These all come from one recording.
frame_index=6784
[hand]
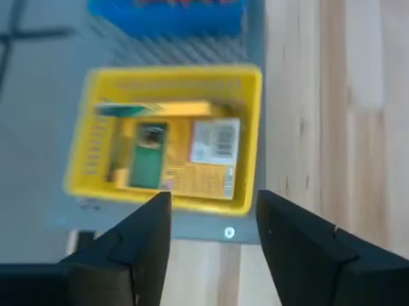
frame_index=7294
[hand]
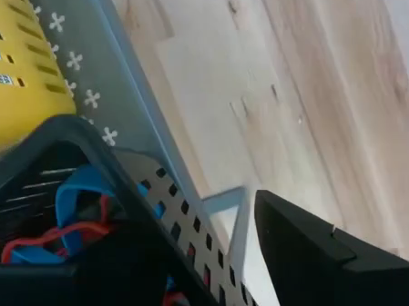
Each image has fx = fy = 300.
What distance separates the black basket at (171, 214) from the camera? 9 cm
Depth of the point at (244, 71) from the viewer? 25 cm
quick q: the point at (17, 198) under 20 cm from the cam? yes
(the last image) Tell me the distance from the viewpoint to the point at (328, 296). 6 cm
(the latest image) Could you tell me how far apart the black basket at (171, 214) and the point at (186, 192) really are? 3 cm
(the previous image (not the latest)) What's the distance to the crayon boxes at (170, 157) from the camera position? 26 cm
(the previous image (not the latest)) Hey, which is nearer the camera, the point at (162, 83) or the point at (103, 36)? the point at (162, 83)
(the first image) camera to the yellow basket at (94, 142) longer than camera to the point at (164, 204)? yes
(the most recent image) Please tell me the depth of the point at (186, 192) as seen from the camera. 11 cm
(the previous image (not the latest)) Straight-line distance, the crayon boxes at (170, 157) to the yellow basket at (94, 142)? 7 cm
